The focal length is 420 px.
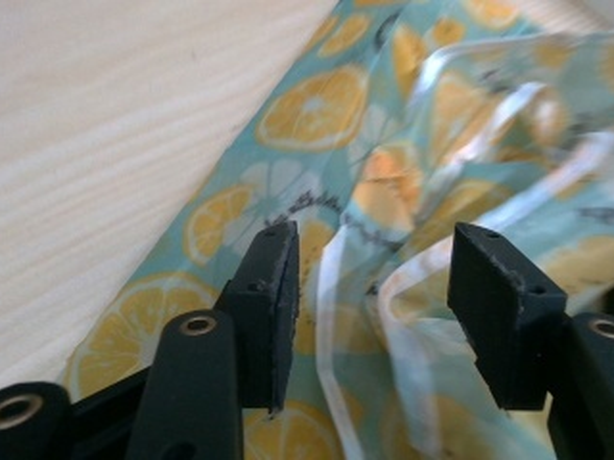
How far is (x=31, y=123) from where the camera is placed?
0.640 ft

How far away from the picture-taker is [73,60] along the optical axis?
214 millimetres

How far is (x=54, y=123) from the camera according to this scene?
0.196m

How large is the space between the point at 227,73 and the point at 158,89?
3.5 cm

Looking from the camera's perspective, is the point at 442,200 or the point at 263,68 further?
the point at 263,68

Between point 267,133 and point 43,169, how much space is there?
0.097 meters

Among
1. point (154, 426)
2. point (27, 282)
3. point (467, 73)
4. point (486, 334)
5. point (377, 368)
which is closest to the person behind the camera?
point (154, 426)

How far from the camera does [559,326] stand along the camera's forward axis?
69 millimetres

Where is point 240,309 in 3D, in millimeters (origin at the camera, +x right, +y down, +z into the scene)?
(-12, 14, 75)

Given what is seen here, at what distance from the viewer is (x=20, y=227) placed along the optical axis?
17.3 cm

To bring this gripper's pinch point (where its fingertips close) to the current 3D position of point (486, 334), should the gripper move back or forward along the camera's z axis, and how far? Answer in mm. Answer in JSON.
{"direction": "back", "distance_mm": 30}

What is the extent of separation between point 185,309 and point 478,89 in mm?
168

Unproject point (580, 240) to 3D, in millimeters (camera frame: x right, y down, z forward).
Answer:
(100, 4, 145)

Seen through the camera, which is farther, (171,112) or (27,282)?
(171,112)

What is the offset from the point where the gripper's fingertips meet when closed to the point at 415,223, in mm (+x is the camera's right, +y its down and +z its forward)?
(26, -10, 58)

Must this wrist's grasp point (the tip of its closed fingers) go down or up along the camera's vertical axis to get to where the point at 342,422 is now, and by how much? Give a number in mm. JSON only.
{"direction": "down", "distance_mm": 51}

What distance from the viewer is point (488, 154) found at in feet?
0.611

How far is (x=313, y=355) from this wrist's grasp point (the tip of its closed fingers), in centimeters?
4.8

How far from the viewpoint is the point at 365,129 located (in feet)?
0.596

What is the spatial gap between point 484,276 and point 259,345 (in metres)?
0.047

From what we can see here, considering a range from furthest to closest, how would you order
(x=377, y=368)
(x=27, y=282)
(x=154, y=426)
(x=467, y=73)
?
(x=467, y=73), (x=27, y=282), (x=377, y=368), (x=154, y=426)

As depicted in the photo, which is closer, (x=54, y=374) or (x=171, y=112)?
(x=54, y=374)

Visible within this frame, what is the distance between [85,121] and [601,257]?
0.223 metres

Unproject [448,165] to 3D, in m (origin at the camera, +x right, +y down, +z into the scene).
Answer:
(0.063, -0.029, 0.181)

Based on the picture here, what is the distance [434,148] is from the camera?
18.4cm

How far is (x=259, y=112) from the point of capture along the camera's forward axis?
19.1 cm

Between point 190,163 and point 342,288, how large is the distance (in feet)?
0.301
